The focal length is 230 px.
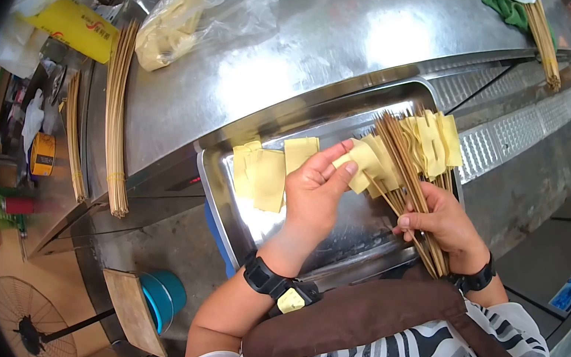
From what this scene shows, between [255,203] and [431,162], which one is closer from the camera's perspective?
[431,162]

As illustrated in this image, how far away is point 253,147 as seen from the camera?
0.36 metres

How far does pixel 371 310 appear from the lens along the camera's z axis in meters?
0.20

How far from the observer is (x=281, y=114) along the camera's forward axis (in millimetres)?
362

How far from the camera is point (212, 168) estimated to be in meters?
0.34

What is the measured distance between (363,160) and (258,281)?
0.615 feet

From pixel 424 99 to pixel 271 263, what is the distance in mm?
334

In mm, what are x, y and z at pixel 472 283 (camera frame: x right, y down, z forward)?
(262, 154, 218)

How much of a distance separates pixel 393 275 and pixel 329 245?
0.385 ft

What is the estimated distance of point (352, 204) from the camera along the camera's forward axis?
354 millimetres

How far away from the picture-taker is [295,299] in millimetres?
230

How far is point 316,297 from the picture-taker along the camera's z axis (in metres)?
0.23

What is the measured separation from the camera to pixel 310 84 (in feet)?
0.83

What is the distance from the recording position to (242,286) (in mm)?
255

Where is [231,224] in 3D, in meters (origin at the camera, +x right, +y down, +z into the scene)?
(-0.086, 0.072, 0.346)

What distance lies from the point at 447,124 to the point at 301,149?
23.3 cm

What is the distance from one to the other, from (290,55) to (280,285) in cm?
28.3

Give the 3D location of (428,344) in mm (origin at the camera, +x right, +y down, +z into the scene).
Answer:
(127, 158, 139)

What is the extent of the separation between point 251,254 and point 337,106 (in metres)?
0.27
